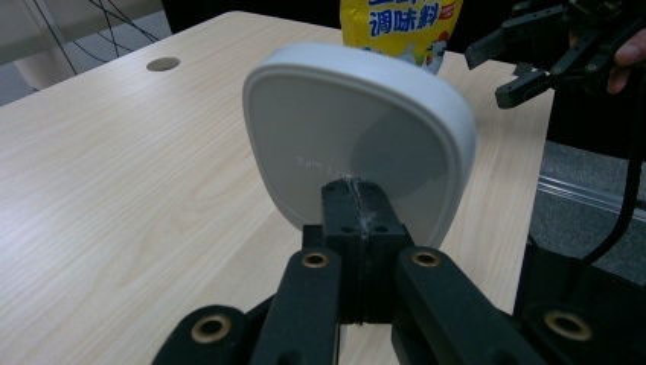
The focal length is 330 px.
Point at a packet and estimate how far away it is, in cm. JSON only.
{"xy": [399, 28], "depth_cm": 30.3}
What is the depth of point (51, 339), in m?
0.205
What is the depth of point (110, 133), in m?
0.360
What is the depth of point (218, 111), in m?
0.390
